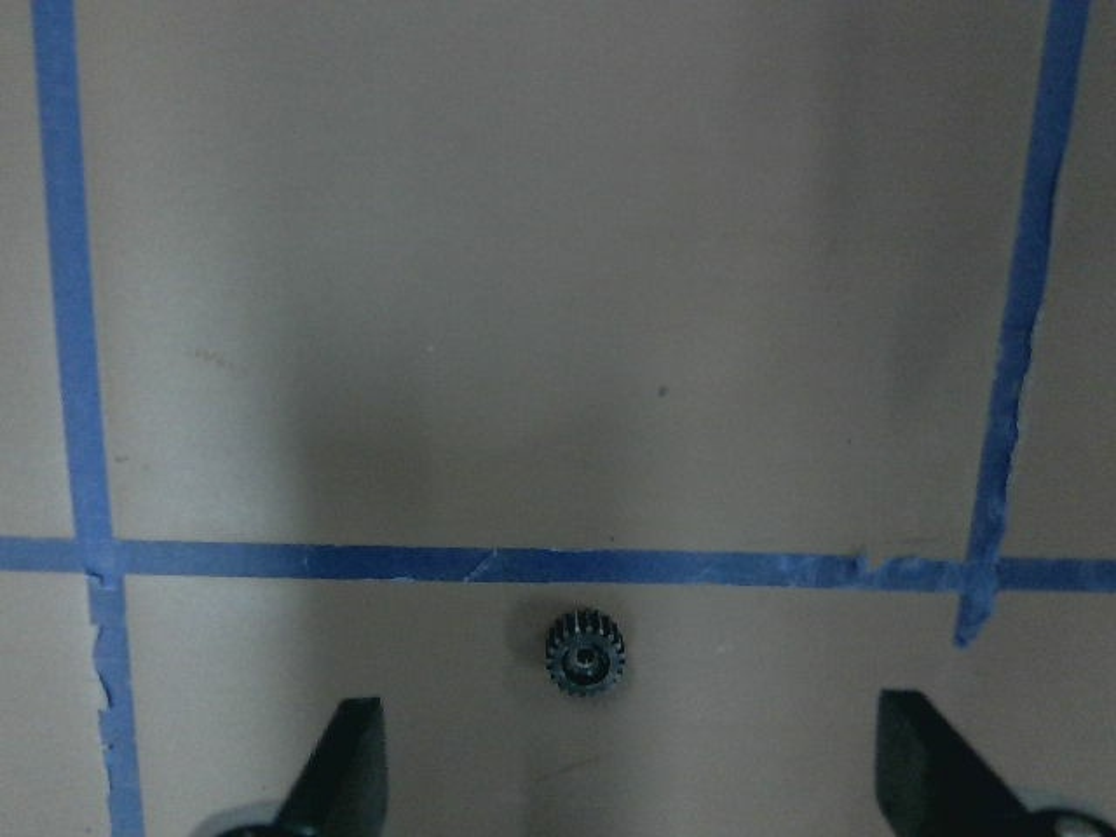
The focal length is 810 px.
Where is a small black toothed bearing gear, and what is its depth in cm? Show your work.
Location: (586, 661)
Edge pixels: (577, 610), (591, 695)
Size in pixels = √((591 − 577)² + (695 − 610)²) = 86 px
Physical size ≈ 2.3 cm
Distance from the camera = focal length × physical size / size in pixels = 810 × 2.3 / 86 = 21.7 cm
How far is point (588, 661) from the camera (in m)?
0.22
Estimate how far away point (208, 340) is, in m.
0.21
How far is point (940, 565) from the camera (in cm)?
22.6
